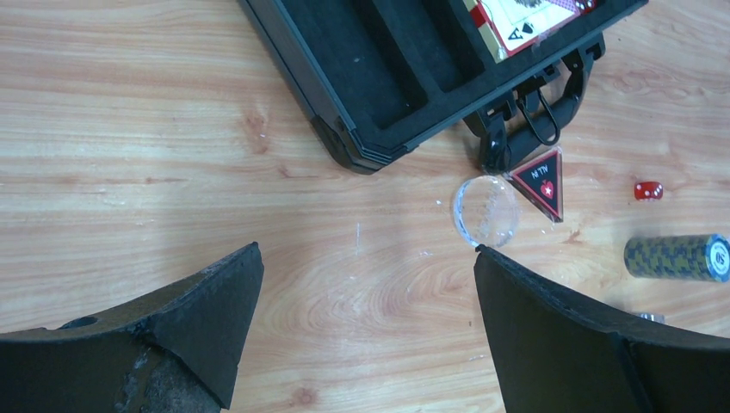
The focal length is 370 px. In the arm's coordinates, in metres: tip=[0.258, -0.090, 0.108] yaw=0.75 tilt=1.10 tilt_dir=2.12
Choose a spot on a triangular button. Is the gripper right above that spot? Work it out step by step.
Triangular button: at (535, 178)
Going straight down, the gripper lands at: (312, 261)
Gap right in the image ≈ 0.186 m
Gap up in the image ≈ 0.072 m
Image right, in the arm's axes = (cos(yaw), sin(yaw)) = (cos(0.75), sin(0.75)) = (0.732, 0.682)
Image up, in the arm's axes = (-sin(yaw), cos(yaw)) = (-0.682, 0.732)
Move = gap right * image right + gap up * image up = 0.186 * (0.732, 0.682) + 0.072 * (-0.682, 0.732) = (0.087, 0.180) m
Goal = tip + move = (0.258, -0.090) + (0.087, 0.180) = (0.345, 0.090) m
Length of the move = sqrt(0.087^2 + 0.180^2) = 0.200 m
Lined up (within 0.02 m)? 0.200 >= 0.02, so no
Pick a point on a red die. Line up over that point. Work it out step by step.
Red die: at (647, 189)
Going straight down, the gripper lands at: (312, 261)
Gap right in the image ≈ 0.329 m
Gap up in the image ≈ 0.075 m
Image right, in the arm's axes = (cos(yaw), sin(yaw)) = (cos(0.75), sin(0.75)) = (0.732, 0.682)
Image up, in the arm's axes = (-sin(yaw), cos(yaw)) = (-0.682, 0.732)
Move = gap right * image right + gap up * image up = 0.329 * (0.732, 0.682) + 0.075 * (-0.682, 0.732) = (0.190, 0.279) m
Goal = tip + move = (0.258, -0.090) + (0.190, 0.279) = (0.448, 0.189) m
Length of the move = sqrt(0.190^2 + 0.279^2) = 0.338 m
Lined up before the move (within 0.02 m)? 0.338 >= 0.02, so no
